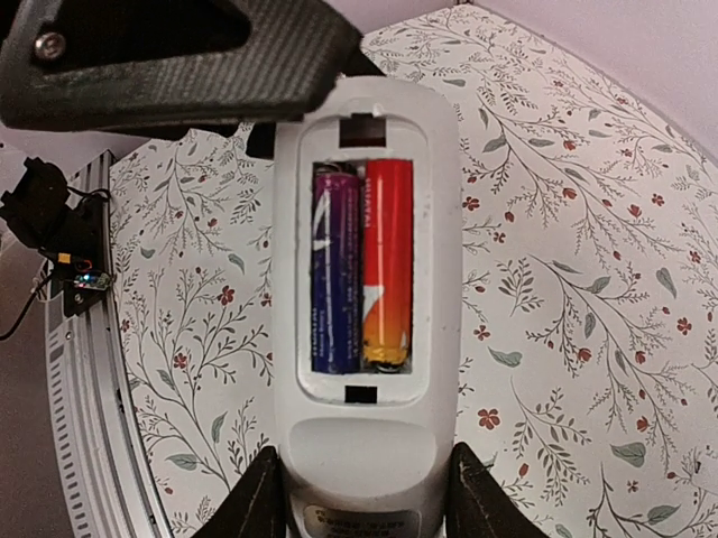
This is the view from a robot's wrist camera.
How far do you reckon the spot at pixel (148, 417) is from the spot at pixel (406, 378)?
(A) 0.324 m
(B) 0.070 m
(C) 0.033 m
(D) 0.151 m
(A)
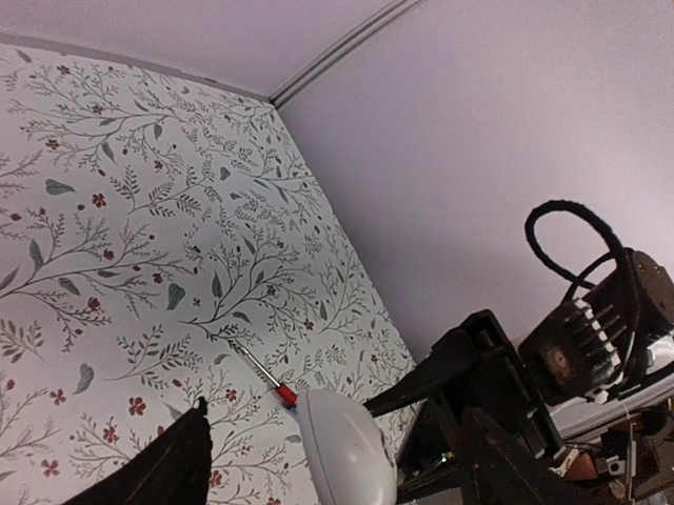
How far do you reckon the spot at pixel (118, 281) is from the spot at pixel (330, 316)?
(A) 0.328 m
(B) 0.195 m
(A)
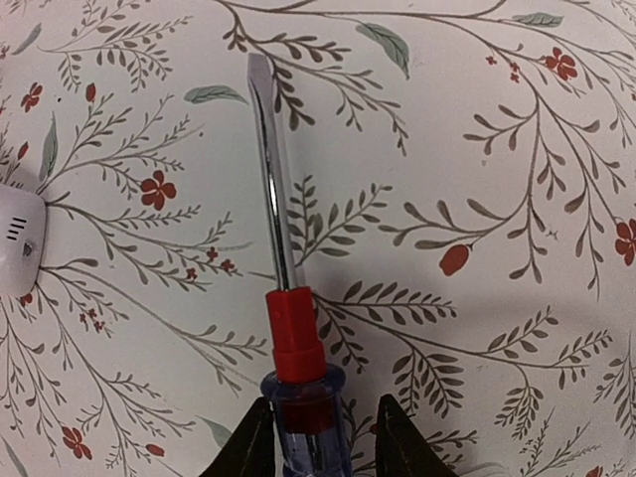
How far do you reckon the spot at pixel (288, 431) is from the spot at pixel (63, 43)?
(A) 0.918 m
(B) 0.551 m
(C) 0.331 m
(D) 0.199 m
(D)
